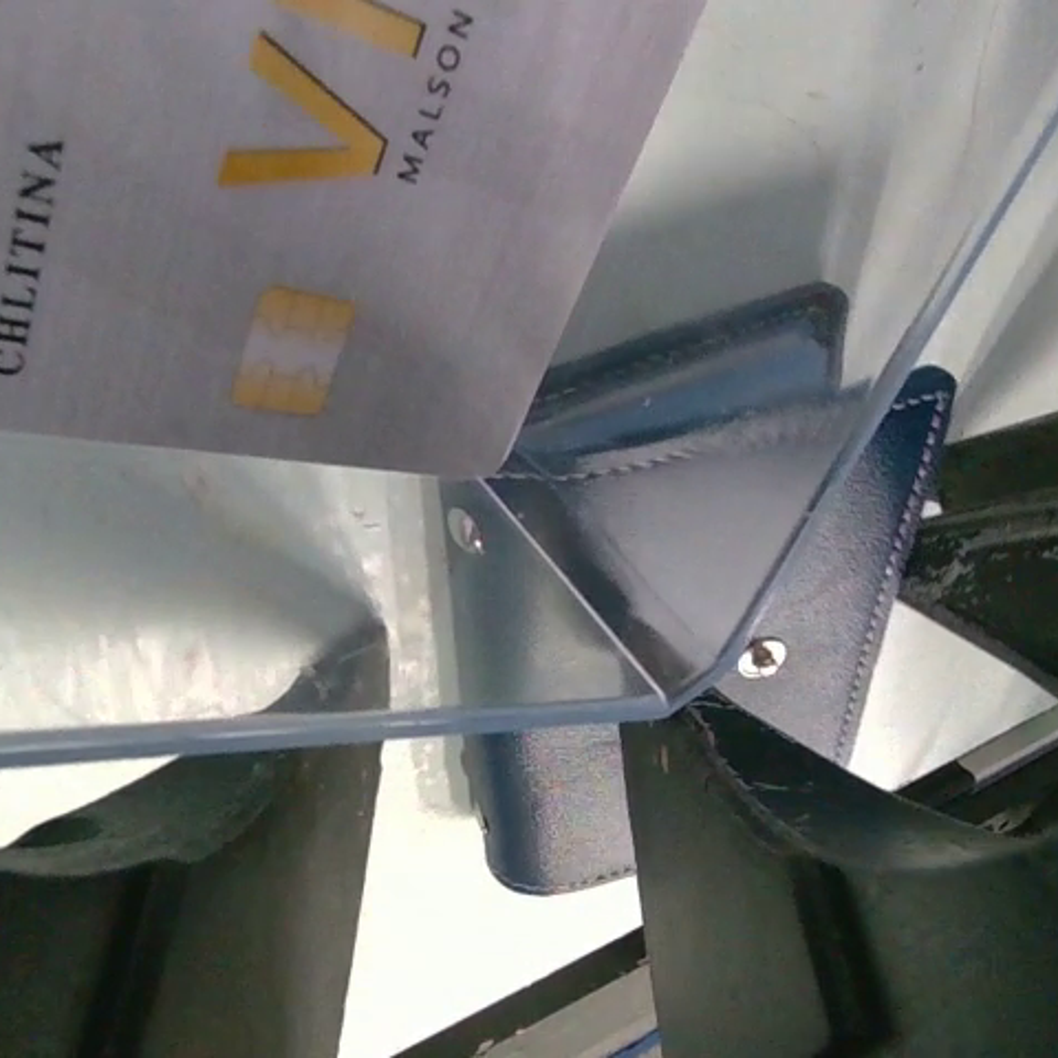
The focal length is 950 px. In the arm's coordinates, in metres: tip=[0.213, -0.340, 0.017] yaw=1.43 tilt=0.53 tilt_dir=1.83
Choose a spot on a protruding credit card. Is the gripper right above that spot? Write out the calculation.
Protruding credit card: pixel (265, 214)
Where the gripper would land: (489, 647)
Gap right in the image ≈ -0.026 m
Gap up in the image ≈ 0.076 m
Image right, in the arm's axes = (cos(yaw), sin(yaw)) = (cos(1.43), sin(1.43)) = (0.140, 0.990)
Image up, in the arm's axes = (-sin(yaw), cos(yaw)) = (-0.990, 0.140)
Move = gap right * image right + gap up * image up = -0.026 * (0.140, 0.990) + 0.076 * (-0.990, 0.140) = (-0.079, -0.015) m
Goal = tip + move = (0.213, -0.340) + (-0.079, -0.015) = (0.134, -0.355) m
Distance to move = sqrt((-0.079)^2 + (-0.015)^2) = 0.080 m
Lined up (within 0.02 m)? 0.080 >= 0.02, so no
